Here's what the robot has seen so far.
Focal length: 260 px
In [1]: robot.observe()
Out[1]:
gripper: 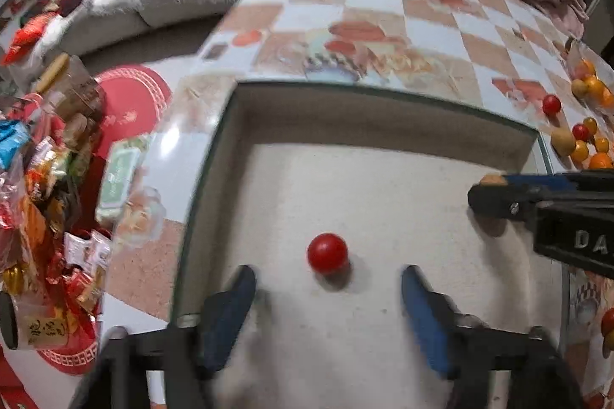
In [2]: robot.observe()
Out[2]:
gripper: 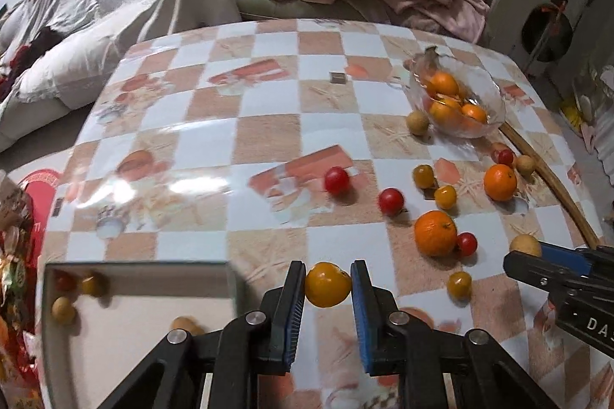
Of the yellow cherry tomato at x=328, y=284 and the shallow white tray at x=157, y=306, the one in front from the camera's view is the yellow cherry tomato.
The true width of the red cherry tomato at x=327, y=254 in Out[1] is 2.0 cm.
